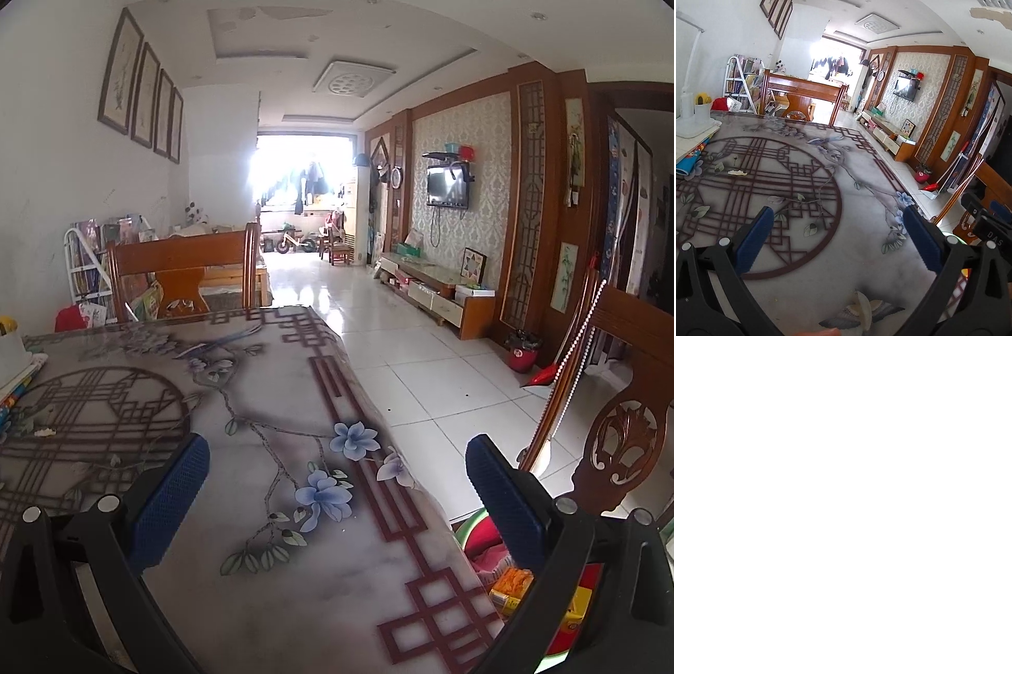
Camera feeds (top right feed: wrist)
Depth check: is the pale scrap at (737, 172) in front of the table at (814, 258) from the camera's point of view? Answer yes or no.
No.
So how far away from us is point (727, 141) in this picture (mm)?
386 millimeters.
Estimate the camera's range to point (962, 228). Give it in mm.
589 millimeters.
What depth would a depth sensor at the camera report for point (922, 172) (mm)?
2223 millimeters.
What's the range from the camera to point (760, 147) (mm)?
420 millimeters.
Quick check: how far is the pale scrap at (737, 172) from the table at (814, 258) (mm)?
252 millimeters.
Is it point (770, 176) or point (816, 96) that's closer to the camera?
Point (770, 176).
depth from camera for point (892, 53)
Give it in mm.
3321 millimeters.
